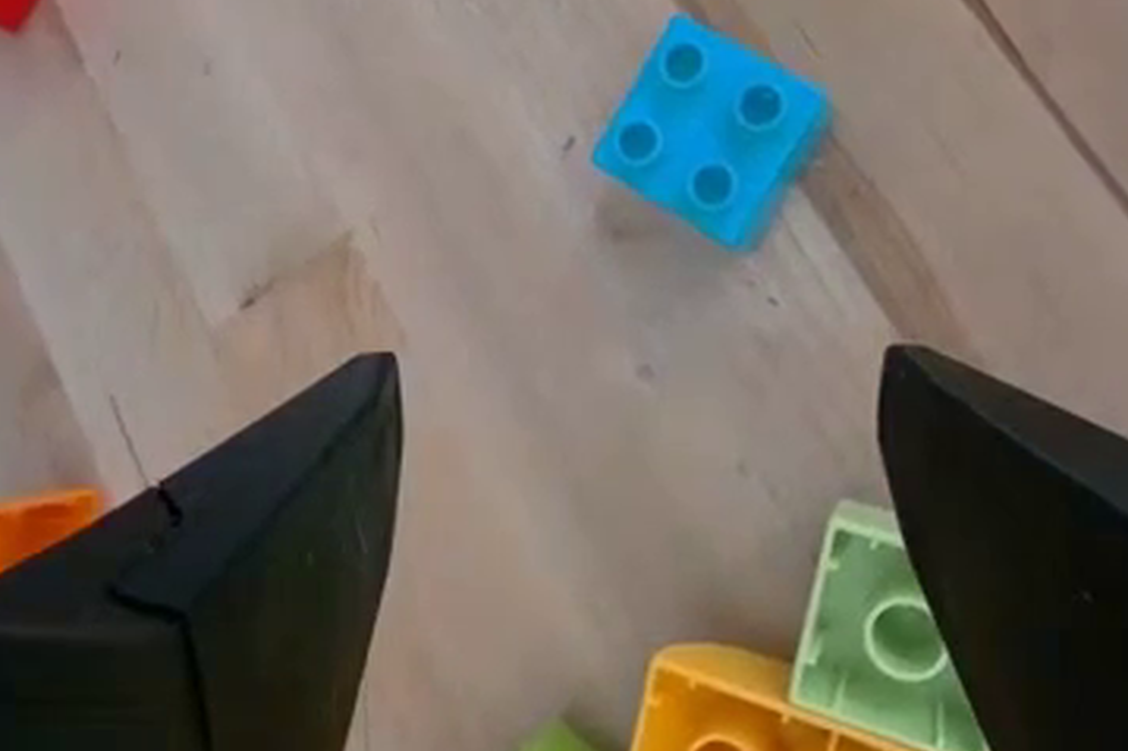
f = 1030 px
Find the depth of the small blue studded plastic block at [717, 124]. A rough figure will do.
Roughly 18 centimetres
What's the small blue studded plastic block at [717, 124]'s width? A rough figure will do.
Roughly 3 centimetres
